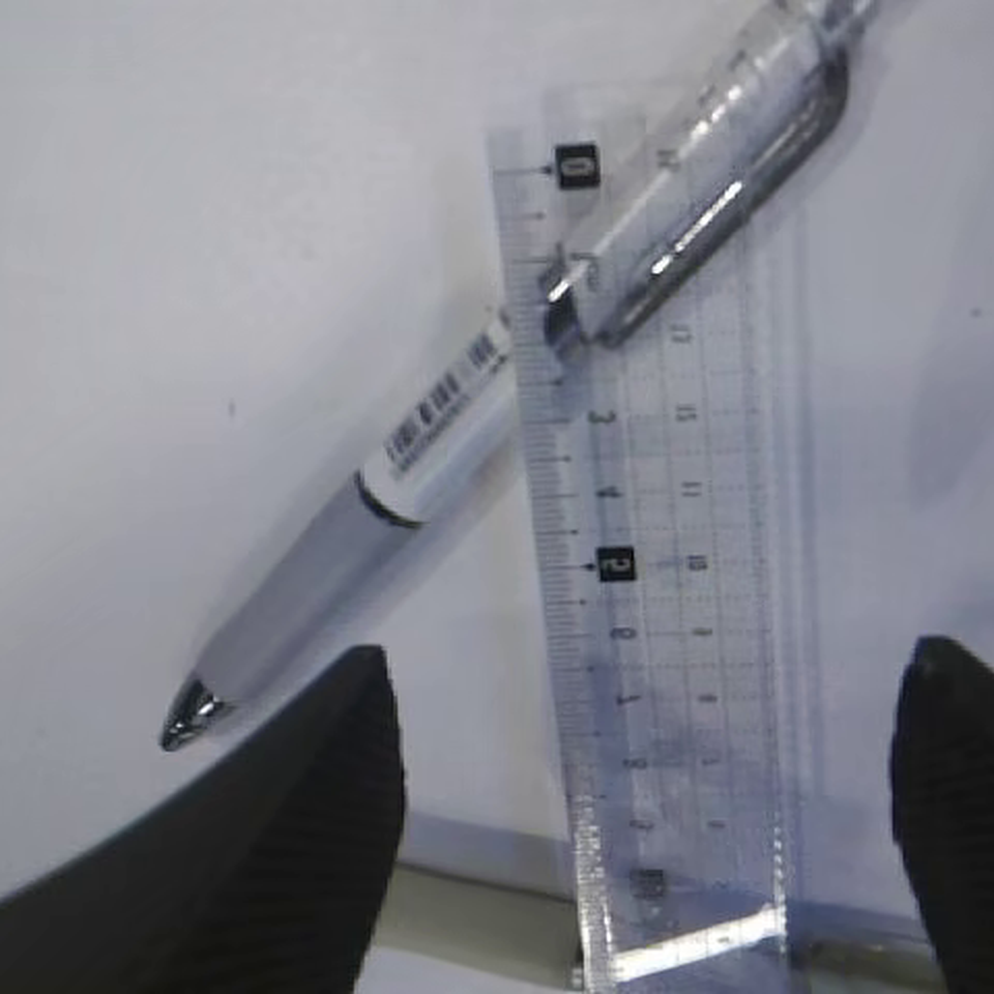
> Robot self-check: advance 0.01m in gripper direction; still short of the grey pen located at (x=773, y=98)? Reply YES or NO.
YES
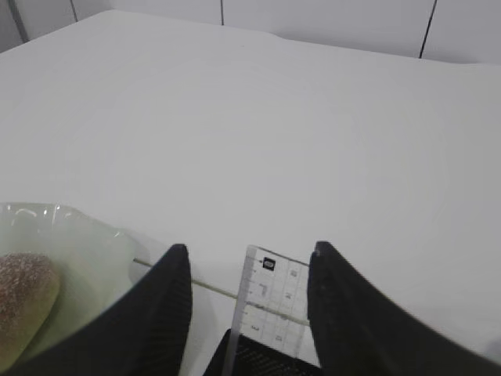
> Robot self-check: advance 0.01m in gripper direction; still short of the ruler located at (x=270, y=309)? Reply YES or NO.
YES
